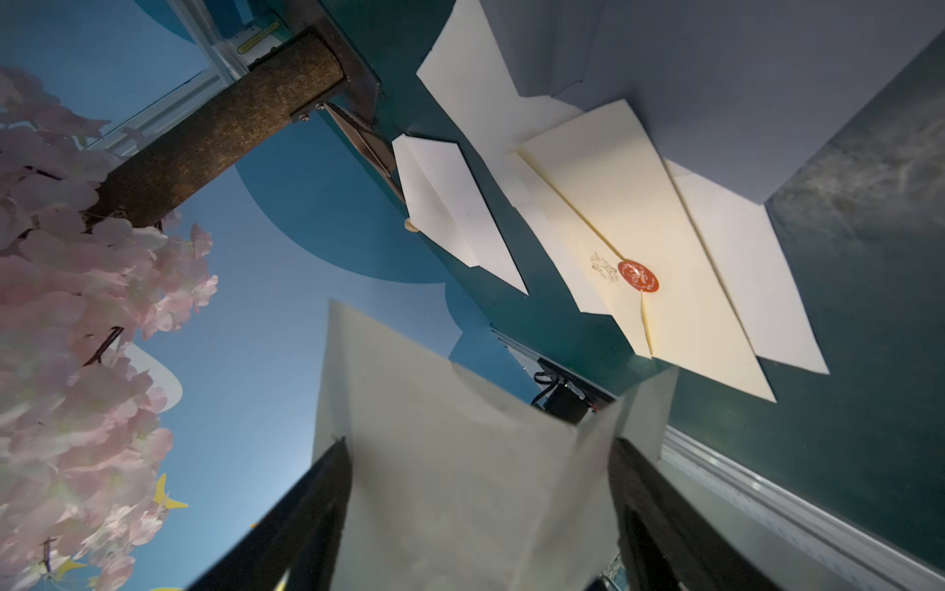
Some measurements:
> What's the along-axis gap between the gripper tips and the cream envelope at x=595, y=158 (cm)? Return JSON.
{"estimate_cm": 13.5}
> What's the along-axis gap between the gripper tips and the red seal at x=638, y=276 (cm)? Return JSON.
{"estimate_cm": 14.9}
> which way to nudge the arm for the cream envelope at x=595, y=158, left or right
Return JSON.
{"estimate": "right"}
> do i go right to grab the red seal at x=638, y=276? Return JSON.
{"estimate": true}
